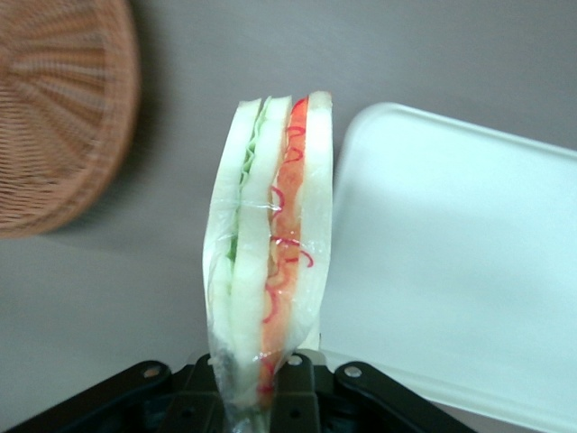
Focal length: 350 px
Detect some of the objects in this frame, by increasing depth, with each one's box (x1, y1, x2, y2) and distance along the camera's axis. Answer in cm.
brown wicker basket: [0, 0, 140, 237]; 29.7 cm
white plastic tray: [321, 104, 577, 432]; 32.6 cm

